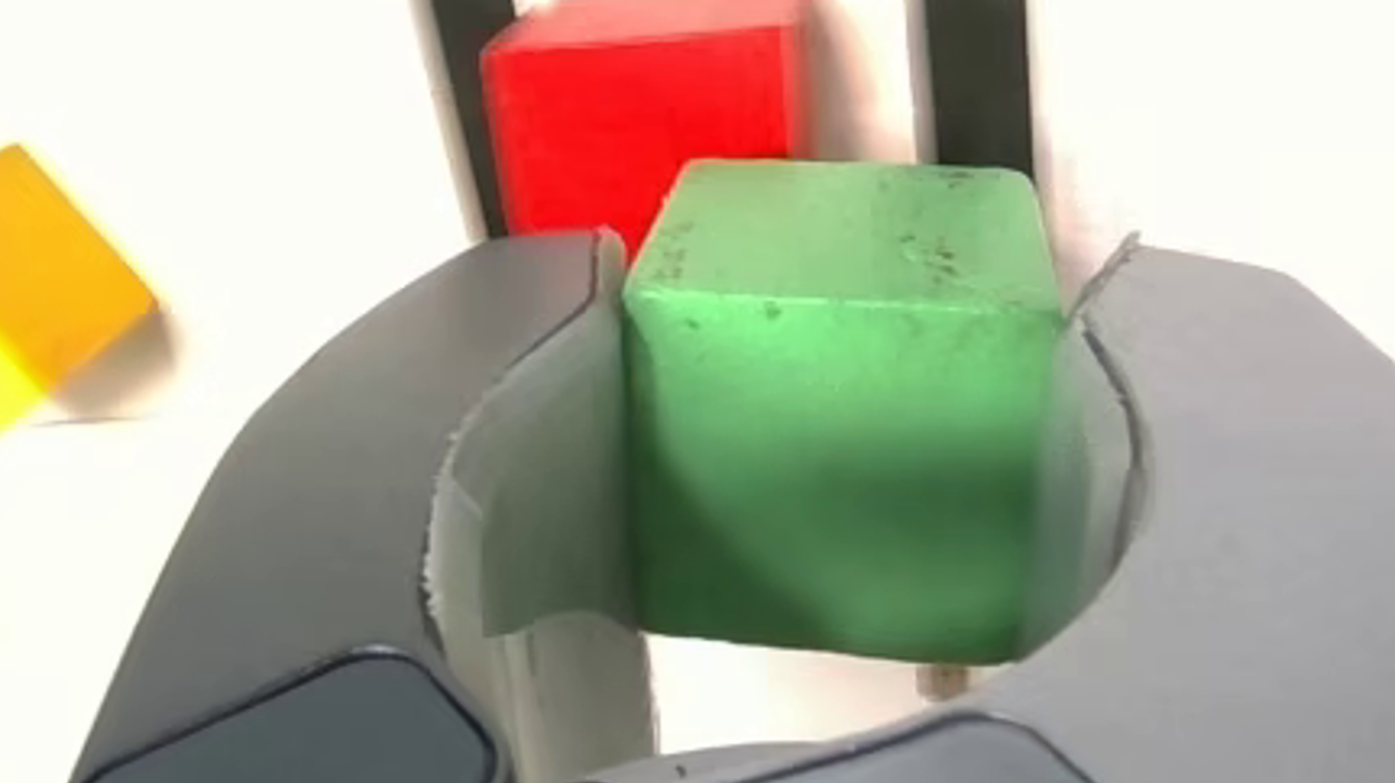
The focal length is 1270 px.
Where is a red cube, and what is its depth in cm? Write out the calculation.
Position in the image: (619, 88)
Opposite edges: (492, 133), (808, 104)
Apparent size = √((808 − 492)² + (133 − 104)²) = 317 px
True size ≈ 4.3 cm
Distance from the camera = focal length × true size ÷ apparent size = 1270 × 4.3 ÷ 317 = 17.2 cm
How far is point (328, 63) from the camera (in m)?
0.21
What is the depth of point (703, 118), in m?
0.17
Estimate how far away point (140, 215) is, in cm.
23.6
